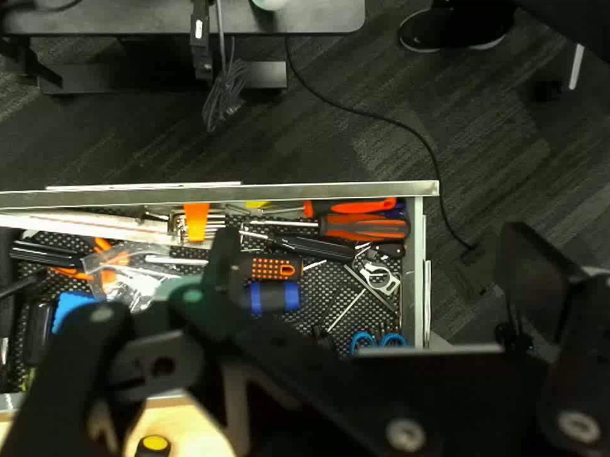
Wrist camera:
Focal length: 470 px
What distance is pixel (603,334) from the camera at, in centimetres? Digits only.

8.6

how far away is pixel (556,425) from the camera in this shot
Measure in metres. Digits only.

0.066

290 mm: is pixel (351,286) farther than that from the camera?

yes

